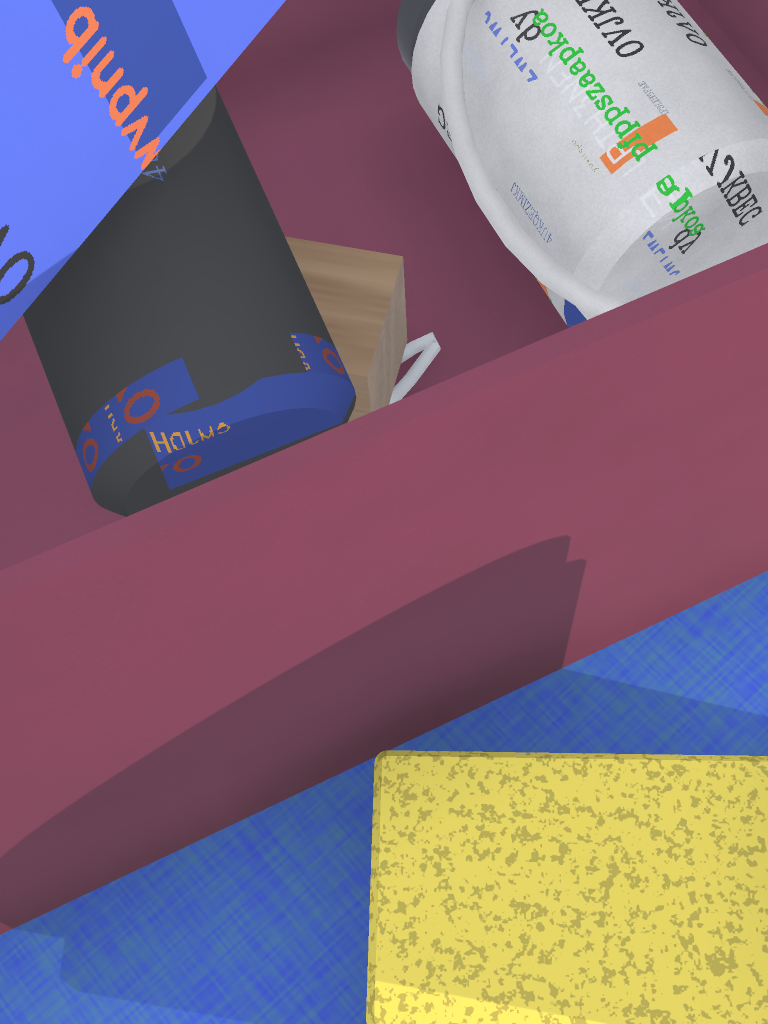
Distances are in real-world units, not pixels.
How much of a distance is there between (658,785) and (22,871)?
0.16 meters

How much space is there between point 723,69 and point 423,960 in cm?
25.3

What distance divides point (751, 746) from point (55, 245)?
22.6cm

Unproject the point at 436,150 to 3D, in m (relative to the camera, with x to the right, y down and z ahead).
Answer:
(0.019, -0.128, 0.454)

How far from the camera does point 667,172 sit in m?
0.34

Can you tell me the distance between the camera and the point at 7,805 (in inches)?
10.59

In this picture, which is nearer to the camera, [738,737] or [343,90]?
[738,737]

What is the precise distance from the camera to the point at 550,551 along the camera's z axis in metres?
0.29

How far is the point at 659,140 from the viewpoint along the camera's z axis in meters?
0.34

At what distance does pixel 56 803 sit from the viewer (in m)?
0.28

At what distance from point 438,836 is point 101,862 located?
8.8 centimetres

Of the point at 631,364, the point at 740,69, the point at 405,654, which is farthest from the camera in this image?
the point at 740,69

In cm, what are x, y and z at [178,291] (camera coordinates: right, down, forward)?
(-4.7, -5.0, 29.3)

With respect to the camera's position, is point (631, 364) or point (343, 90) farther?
point (343, 90)

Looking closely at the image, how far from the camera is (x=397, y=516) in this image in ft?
0.78

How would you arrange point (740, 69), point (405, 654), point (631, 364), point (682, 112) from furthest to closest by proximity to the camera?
1. point (740, 69)
2. point (682, 112)
3. point (405, 654)
4. point (631, 364)

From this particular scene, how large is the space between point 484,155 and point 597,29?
47 millimetres

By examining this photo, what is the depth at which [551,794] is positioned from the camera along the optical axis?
0.32 meters

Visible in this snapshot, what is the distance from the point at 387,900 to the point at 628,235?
0.604 feet

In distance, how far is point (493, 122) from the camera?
375 millimetres

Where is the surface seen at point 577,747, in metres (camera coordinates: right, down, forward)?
(0.054, 0.066, 0.357)

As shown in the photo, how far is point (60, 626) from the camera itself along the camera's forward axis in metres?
0.21

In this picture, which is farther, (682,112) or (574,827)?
(682,112)
